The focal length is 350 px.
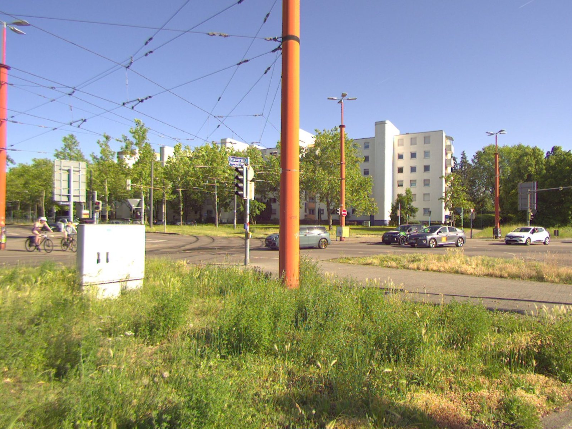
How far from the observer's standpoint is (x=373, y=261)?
12.6 meters

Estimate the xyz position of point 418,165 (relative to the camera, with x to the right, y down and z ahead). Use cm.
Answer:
(2693, -961, 6979)

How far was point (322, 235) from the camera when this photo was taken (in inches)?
873

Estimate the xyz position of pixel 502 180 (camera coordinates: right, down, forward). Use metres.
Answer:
(48.98, -7.52, 76.71)

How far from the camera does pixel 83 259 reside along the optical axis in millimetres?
6721

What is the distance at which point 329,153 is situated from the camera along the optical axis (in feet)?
177

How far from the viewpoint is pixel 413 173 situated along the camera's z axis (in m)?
70.3

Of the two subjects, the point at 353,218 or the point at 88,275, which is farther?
the point at 353,218

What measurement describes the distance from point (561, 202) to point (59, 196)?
68.9 metres

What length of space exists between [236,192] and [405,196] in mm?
63988

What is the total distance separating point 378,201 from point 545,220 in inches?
1114

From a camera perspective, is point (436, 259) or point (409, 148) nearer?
point (436, 259)

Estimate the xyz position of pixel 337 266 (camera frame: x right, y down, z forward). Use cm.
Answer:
(174, 167, 1170)

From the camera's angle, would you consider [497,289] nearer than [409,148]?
Yes

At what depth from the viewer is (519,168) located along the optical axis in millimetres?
71729

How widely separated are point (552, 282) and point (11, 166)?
290 ft

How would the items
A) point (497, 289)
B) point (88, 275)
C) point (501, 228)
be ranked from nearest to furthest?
1. point (88, 275)
2. point (497, 289)
3. point (501, 228)

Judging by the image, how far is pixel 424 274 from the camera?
9.73 m

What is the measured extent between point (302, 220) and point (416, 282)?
69.6 metres

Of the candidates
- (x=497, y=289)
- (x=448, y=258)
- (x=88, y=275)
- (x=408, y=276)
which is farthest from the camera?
(x=448, y=258)

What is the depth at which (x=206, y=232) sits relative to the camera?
39416mm

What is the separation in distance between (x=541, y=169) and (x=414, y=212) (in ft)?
74.0

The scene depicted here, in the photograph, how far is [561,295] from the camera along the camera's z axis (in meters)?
6.93
